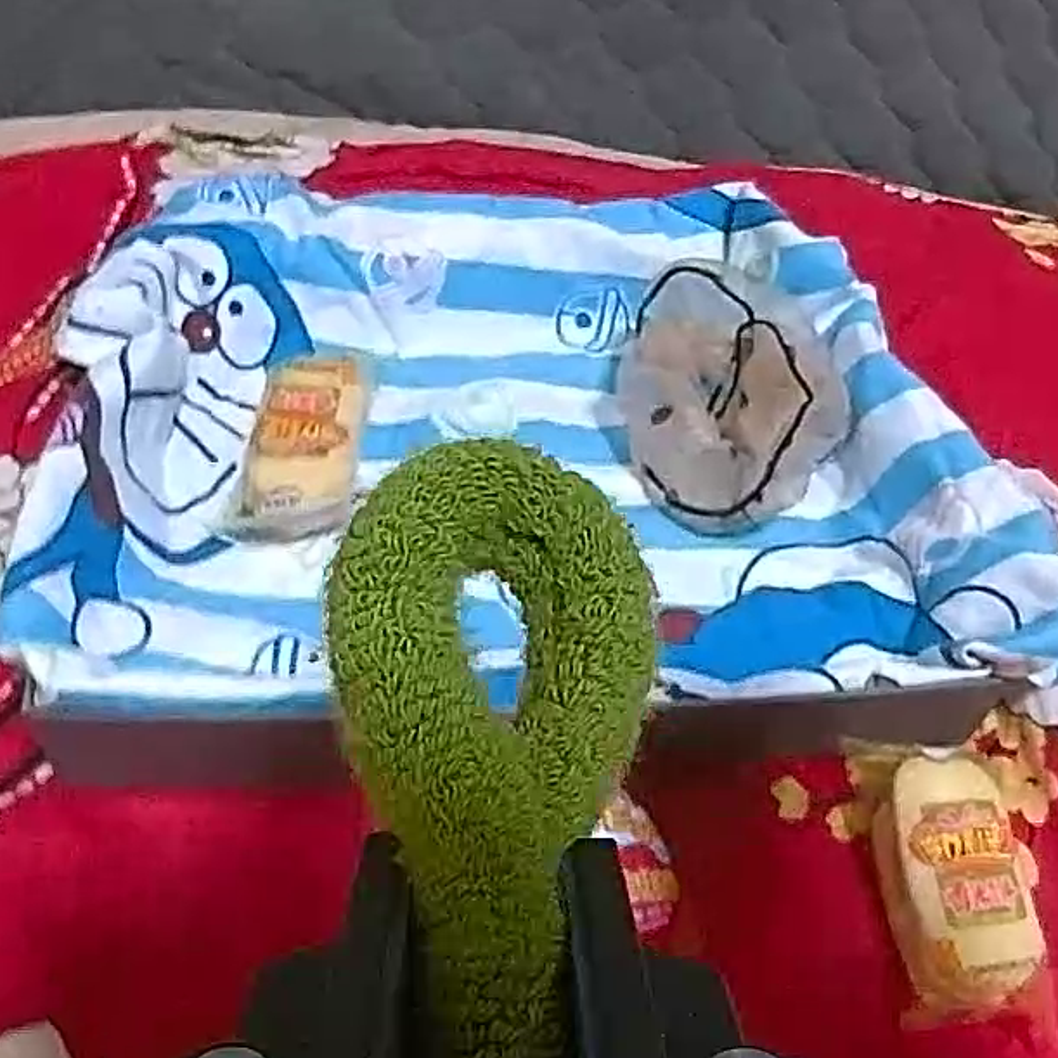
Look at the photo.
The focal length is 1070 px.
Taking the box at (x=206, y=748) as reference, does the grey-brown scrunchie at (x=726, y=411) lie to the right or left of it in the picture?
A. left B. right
B
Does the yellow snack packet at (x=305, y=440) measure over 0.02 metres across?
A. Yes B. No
A
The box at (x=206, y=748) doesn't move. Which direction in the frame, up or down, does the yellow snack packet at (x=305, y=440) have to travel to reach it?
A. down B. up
A
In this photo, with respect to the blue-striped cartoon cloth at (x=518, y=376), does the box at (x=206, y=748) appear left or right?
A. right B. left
B
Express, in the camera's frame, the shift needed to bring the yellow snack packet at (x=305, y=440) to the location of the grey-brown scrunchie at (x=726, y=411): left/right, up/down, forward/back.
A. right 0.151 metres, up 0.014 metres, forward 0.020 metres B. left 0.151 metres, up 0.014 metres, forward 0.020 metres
A
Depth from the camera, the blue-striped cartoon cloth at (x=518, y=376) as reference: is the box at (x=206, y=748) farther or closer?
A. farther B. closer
B
